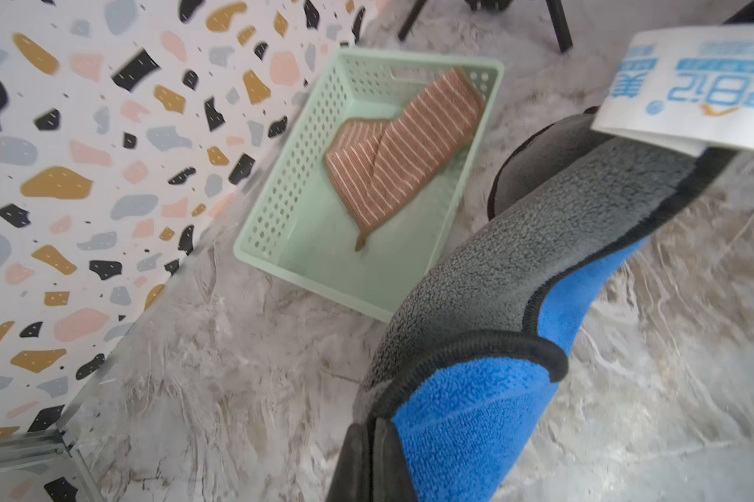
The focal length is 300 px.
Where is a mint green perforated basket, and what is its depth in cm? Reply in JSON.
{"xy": [299, 235], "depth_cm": 45.9}
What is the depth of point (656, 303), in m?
0.332
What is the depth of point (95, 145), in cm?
36.5
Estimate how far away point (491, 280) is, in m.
0.115
